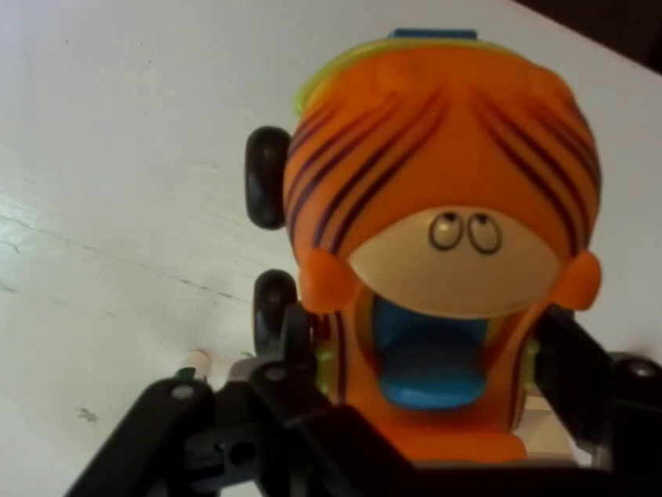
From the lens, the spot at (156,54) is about 10.0 in away.
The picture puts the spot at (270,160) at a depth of 6.4 in.
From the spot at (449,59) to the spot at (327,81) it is 1.1 in.
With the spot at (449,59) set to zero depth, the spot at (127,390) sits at 7.6 in.
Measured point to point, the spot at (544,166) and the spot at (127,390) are 10.6 in apart.
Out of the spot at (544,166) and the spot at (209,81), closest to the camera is the spot at (544,166).
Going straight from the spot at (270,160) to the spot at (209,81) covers 4.6 in.
